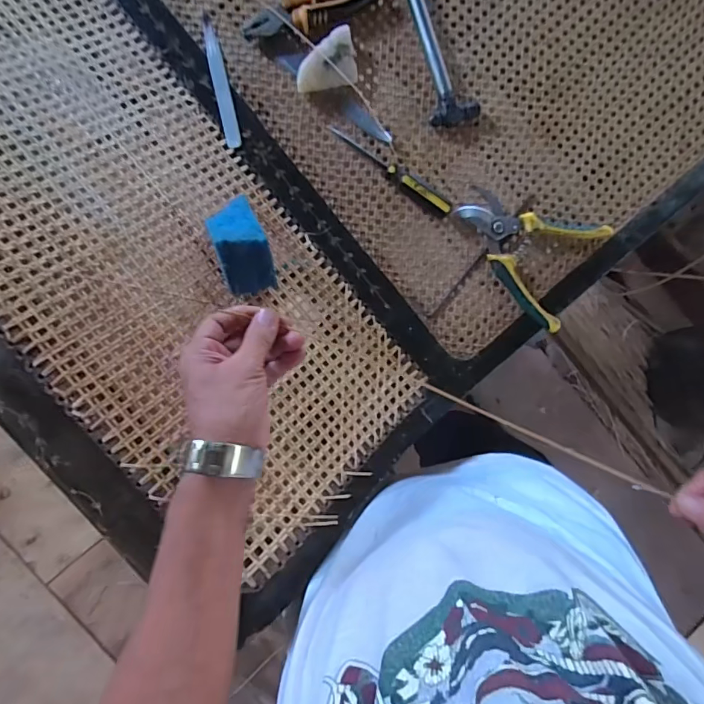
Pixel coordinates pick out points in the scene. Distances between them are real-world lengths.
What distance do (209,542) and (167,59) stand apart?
1.713 ft

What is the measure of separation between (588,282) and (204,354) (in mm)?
465

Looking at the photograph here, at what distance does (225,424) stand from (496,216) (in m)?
0.40

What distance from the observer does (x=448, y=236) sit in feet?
1.77

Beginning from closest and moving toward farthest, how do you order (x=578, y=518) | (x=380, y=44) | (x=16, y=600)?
(x=578, y=518), (x=380, y=44), (x=16, y=600)

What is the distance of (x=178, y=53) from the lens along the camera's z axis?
51.1 cm

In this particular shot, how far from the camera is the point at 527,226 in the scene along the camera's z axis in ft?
1.72

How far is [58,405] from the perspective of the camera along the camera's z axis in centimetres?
38.7

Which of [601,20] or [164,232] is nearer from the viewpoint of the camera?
[164,232]

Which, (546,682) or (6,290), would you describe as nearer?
(546,682)

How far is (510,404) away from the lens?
50.91 inches

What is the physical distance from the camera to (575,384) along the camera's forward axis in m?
1.31

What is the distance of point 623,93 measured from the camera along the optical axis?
1.758ft

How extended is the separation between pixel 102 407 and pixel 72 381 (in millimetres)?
34

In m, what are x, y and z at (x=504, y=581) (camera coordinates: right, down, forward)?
(0.096, 0.144, 0.277)

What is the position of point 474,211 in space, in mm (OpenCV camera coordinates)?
(144, -166, 521)

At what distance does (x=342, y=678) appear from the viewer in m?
0.27

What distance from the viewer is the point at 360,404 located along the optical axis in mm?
517

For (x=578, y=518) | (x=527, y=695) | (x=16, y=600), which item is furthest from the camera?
(x=16, y=600)

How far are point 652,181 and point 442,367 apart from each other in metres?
0.34

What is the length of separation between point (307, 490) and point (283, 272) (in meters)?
0.24

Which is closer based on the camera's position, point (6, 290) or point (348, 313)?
point (6, 290)

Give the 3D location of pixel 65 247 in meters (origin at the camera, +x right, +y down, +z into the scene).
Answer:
(-0.271, -0.099, 0.418)
